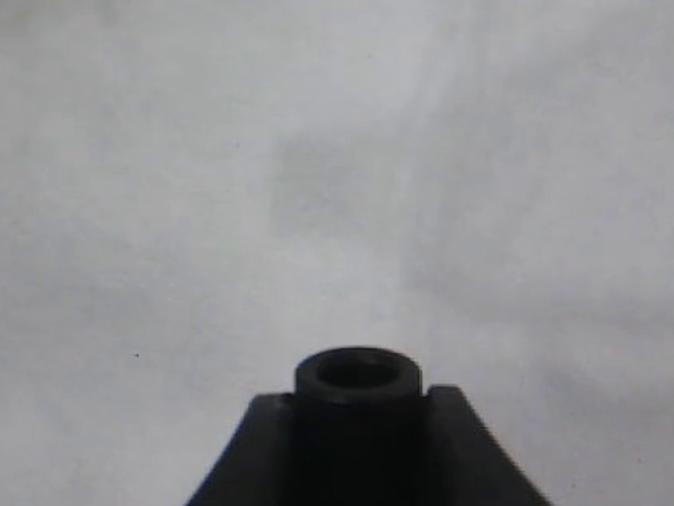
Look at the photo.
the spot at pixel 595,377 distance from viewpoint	18.2 cm
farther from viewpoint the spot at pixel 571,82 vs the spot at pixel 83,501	the spot at pixel 83,501
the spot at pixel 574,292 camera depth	17.8 cm
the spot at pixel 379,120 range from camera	17.3 cm
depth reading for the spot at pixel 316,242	18.0 cm
